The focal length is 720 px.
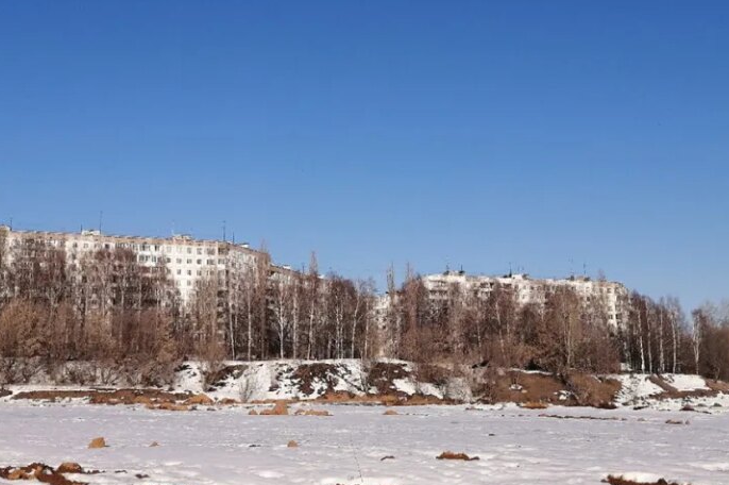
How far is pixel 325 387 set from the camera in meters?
61.1

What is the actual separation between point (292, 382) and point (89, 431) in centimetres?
3803

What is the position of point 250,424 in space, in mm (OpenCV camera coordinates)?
(-4399, 7022, 27527)

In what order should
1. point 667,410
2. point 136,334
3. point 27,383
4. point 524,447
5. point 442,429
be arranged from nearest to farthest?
point 524,447
point 442,429
point 667,410
point 27,383
point 136,334

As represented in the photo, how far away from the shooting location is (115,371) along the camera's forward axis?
61.2 meters

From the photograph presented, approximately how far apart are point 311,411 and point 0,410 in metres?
15.7

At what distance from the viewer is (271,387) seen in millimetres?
60498

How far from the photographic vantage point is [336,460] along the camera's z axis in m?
16.2

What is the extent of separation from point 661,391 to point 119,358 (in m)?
47.1

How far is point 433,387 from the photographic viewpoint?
62704mm

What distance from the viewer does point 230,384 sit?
61569mm

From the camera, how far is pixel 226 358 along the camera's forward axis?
73.4 m

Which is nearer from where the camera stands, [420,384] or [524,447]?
[524,447]

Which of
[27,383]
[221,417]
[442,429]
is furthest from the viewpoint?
[27,383]

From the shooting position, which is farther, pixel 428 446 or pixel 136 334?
pixel 136 334

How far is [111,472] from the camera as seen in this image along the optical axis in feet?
44.8

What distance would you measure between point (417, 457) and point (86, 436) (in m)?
11.2

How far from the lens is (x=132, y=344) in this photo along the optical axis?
218 ft

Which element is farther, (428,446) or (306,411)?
(306,411)

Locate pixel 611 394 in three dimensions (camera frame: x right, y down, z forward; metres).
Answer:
(21.07, 12.98, 62.46)

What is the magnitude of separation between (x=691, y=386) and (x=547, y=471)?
5853 cm

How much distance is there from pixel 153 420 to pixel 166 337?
128ft

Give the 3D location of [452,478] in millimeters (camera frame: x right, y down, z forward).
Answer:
(1687, 4556, 13975)
